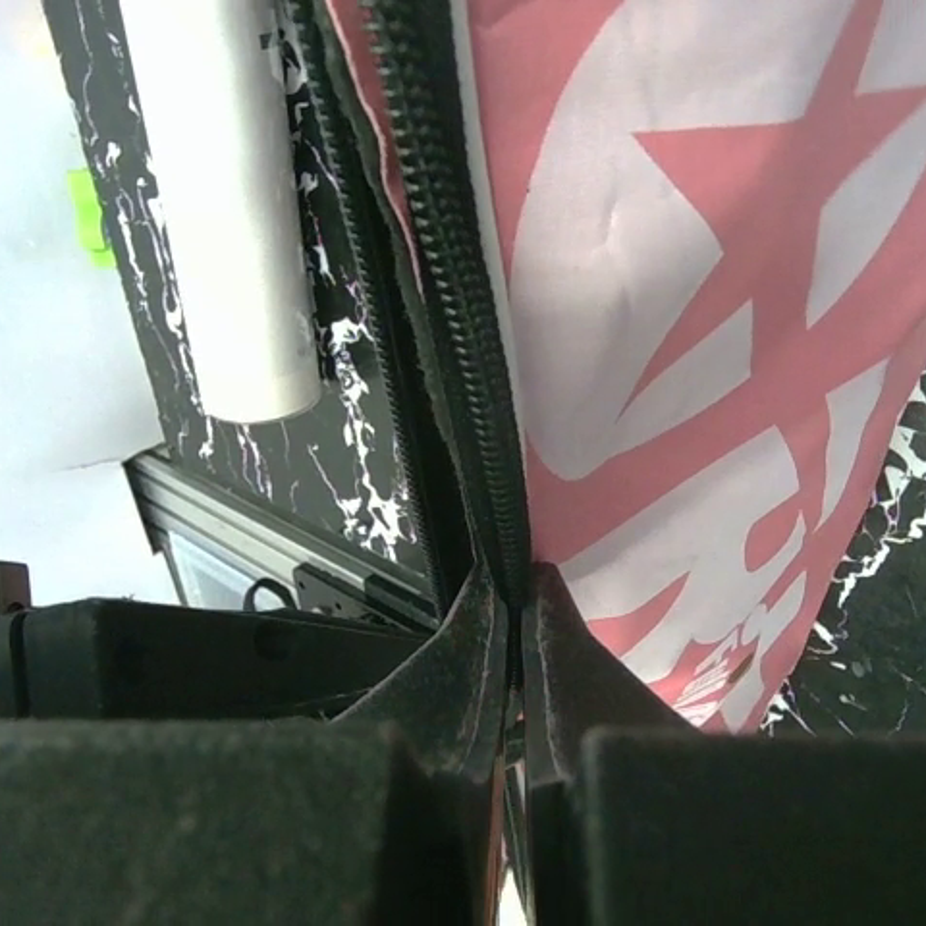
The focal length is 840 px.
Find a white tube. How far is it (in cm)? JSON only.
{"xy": [205, 68], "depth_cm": 36.1}
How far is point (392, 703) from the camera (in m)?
0.08
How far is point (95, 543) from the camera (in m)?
0.71
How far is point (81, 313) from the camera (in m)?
0.64
